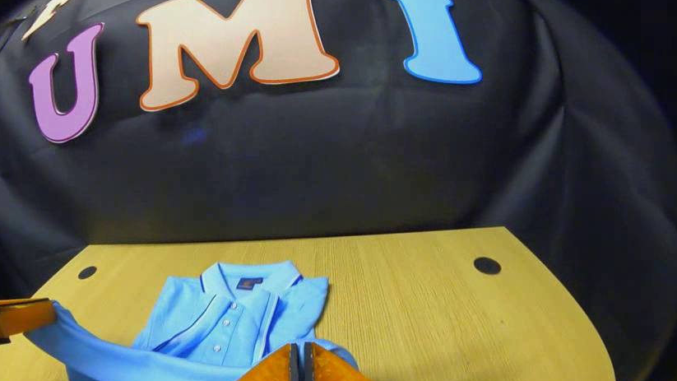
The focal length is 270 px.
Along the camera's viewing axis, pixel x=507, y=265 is 0.398 meters out.
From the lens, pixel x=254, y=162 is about 0.443 meters away.
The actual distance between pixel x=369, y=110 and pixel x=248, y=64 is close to 0.220 meters.
